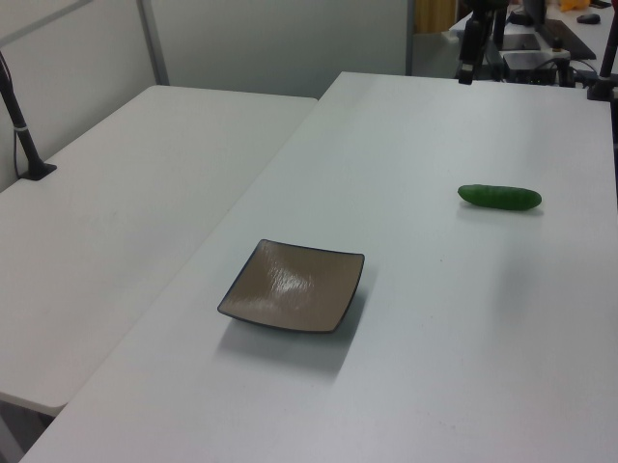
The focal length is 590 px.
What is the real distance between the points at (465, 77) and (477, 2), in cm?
11.4
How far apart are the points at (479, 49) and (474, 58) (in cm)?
3.0
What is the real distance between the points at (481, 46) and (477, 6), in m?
0.062
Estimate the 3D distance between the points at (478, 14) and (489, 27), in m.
0.033
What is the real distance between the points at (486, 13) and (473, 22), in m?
0.023
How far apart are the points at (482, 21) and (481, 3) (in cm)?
2.7
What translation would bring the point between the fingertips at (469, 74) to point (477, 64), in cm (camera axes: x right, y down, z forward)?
2.1, -2.6, 2.8
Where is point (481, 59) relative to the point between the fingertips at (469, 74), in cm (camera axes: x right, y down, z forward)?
2.6, -3.2, 2.1
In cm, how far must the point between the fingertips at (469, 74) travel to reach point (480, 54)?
4.9
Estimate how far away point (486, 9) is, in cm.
90.3
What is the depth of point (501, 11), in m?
0.909
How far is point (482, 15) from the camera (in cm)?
90.9
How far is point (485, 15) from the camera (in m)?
0.910
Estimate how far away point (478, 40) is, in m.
0.900
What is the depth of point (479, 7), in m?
0.904
